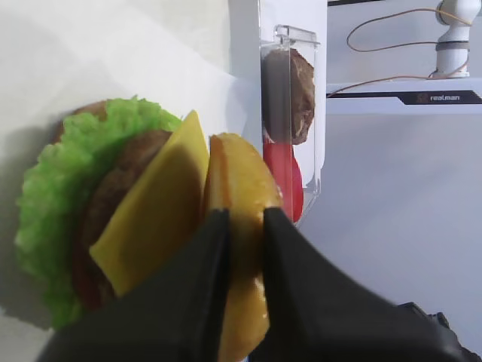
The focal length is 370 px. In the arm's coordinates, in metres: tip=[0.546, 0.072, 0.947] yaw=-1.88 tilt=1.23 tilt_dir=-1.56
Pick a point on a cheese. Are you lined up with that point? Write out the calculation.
Cheese: pixel (154, 219)
Spot straight below the gripper: (146, 238)
Error right in the picture ≈ 0.003 m
Error up in the picture ≈ 0.007 m
Picture right, in the arm's axes = (cos(yaw), sin(yaw)) = (cos(-1.88), sin(-1.88)) = (-0.304, -0.953)
Picture up, in the arm's axes = (-sin(yaw), cos(yaw)) = (0.953, -0.304)
Move = error right * picture right + error up * picture up = 0.003 * (-0.304, -0.953) + 0.007 * (0.953, -0.304) = (0.006, -0.005) m
Goal = tip + move = (0.546, 0.072) + (0.006, -0.005) = (0.552, 0.067) m
Distance to move = sqrt(0.006^2 + (-0.005)^2) = 0.008 m
Lined up (within 0.02 m)? 0.008 < 0.02, so yes
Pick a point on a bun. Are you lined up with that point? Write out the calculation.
Bun: pixel (241, 177)
Spot straight below the gripper: (146, 238)
Error right in the picture ≈ 0.006 m
Error up in the picture ≈ 0.023 m
Picture right, in the arm's axes = (cos(yaw), sin(yaw)) = (cos(-1.88), sin(-1.88)) = (-0.304, -0.953)
Picture up, in the arm's axes = (-sin(yaw), cos(yaw)) = (0.953, -0.304)
Move = error right * picture right + error up * picture up = 0.006 * (-0.304, -0.953) + 0.023 * (0.953, -0.304) = (0.020, -0.013) m
Goal = tip + move = (0.546, 0.072) + (0.020, -0.013) = (0.566, 0.059) m
Distance to move = sqrt(0.020^2 + (-0.013)^2) = 0.024 m
Lined up (within 0.02 m)? 0.024 >= 0.02, so no
